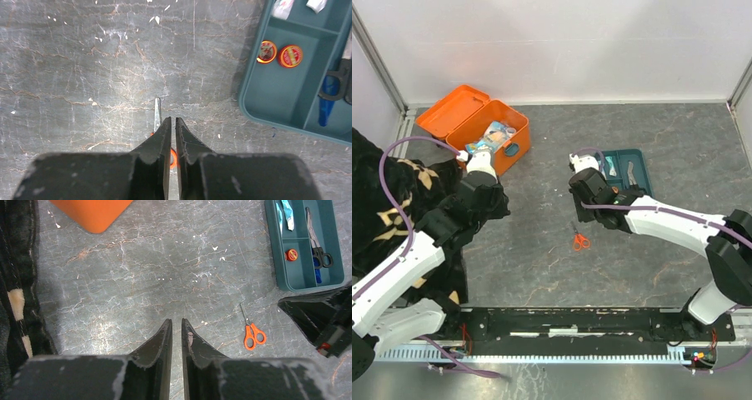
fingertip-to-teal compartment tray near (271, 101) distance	13.6 cm
